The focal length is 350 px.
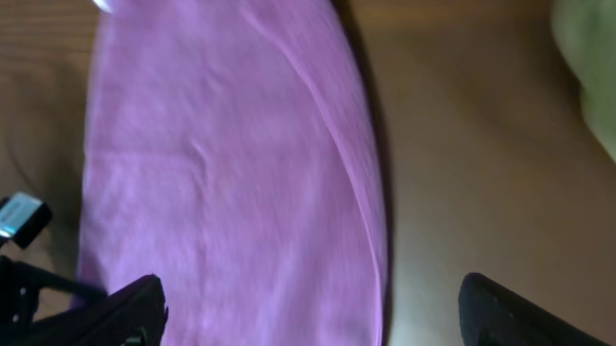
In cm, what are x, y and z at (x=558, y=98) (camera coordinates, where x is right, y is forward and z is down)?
(12.2, 16.8, -3.7)

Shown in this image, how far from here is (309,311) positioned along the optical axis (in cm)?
23.3

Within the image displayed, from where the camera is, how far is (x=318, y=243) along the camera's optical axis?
0.229 metres

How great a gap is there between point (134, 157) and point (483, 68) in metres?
0.279

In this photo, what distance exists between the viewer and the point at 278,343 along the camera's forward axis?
0.807 feet

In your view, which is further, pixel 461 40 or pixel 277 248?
pixel 277 248

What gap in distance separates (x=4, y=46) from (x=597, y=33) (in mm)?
547

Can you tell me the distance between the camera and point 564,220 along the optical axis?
16.8 centimetres

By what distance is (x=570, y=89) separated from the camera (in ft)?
0.542

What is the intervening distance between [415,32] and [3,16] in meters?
0.471

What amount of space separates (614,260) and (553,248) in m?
0.024

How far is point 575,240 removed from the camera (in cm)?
16.7

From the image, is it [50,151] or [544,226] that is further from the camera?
[50,151]

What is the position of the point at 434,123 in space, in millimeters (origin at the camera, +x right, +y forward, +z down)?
(71, 194, -28)

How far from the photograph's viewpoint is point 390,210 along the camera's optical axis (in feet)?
0.678

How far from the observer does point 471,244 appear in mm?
188

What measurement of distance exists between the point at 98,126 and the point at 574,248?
37.6cm

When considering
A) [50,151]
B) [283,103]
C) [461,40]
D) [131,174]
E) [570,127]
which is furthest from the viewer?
[50,151]

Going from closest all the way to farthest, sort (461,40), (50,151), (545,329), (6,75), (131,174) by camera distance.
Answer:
(545,329) < (461,40) < (131,174) < (50,151) < (6,75)

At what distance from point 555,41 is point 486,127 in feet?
0.165

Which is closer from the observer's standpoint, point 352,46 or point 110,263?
point 352,46

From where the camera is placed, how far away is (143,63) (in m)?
0.296

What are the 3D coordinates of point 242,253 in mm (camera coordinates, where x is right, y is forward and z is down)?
(-49, 256, 60)
